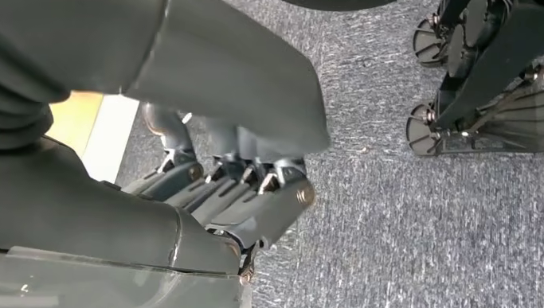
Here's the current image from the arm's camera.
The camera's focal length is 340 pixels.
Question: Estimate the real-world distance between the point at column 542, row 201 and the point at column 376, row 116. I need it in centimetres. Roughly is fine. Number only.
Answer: 34

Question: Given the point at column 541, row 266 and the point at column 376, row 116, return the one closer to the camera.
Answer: point at column 541, row 266

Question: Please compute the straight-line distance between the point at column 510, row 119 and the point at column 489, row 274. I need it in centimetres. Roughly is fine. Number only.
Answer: 26

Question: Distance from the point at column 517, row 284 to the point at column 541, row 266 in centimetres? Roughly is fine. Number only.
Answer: 4

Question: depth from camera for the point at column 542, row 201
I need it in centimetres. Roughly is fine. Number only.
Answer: 51

